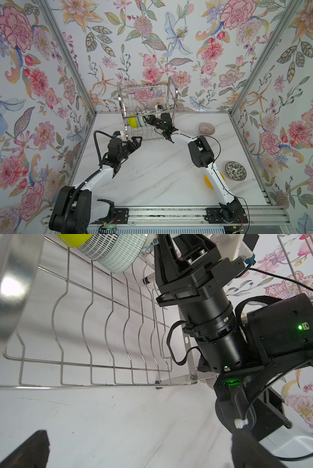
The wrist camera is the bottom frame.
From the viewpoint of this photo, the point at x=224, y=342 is 23.8 centimeters away.
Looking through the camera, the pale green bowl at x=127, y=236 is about 18.9 centimeters away.
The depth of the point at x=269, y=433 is 23.8 centimeters.
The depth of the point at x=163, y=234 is 20.1 centimeters.
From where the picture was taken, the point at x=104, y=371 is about 28.3 centimeters away.
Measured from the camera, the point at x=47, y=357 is 21.3 centimeters away.
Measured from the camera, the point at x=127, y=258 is 20.8 centimeters away.
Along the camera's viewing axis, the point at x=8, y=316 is 7.0 centimeters out.
